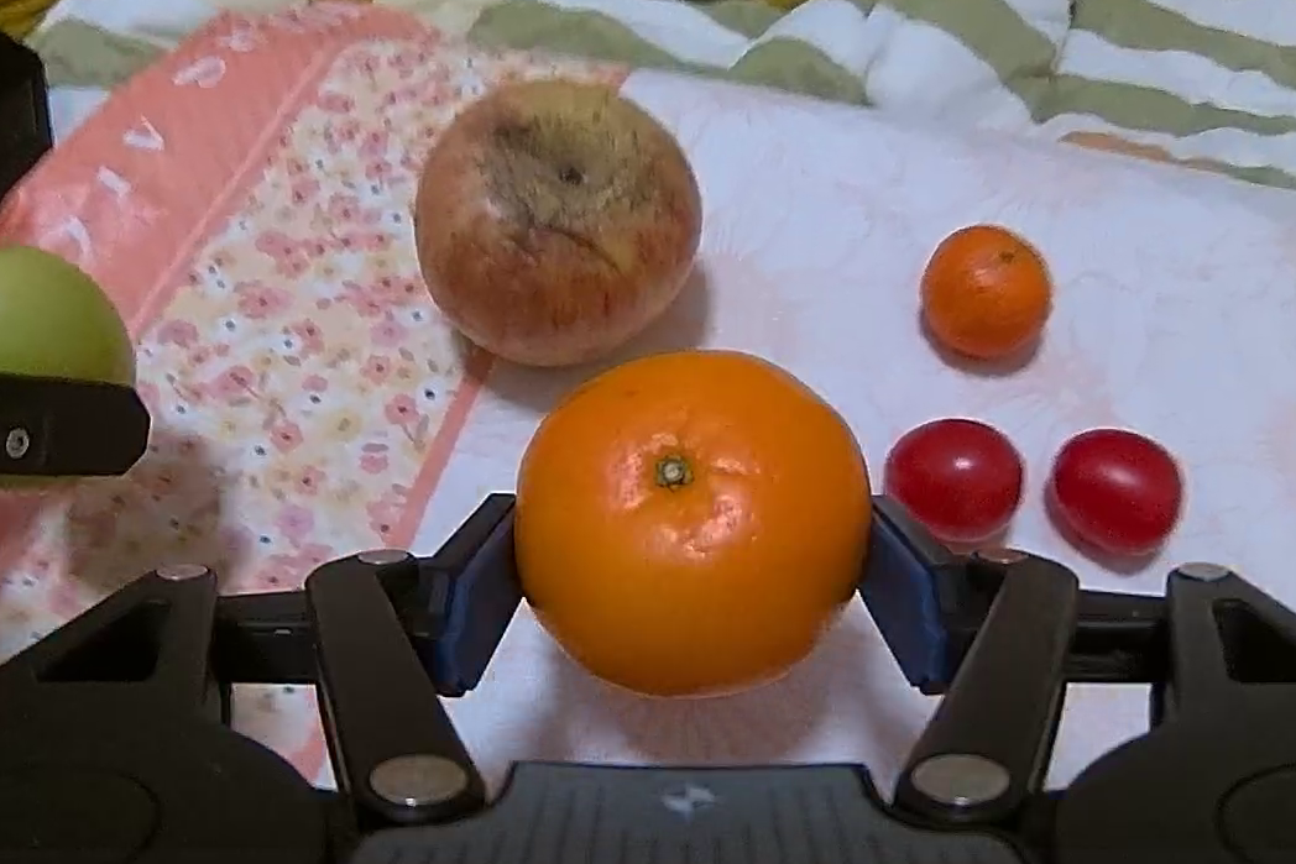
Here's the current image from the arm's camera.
Would the big orange located at (693, 518) need a longer hook than the small mandarin located at (986, 292) to pull it in to the camera?
a: no
b: yes
a
If the small mandarin located at (986, 292) and the big orange located at (693, 518) swapped places, would the small mandarin located at (986, 292) end up farther from the camera than it is now?
a: yes
b: no
b
If someone said the big orange located at (693, 518) is to the right of the small mandarin located at (986, 292) in this photo, would they be right?
a: yes
b: no
b
A sideways reach starts at the big orange located at (693, 518) and ends at the small mandarin located at (986, 292). Which image direction is that, right or left?
a: left
b: right
b
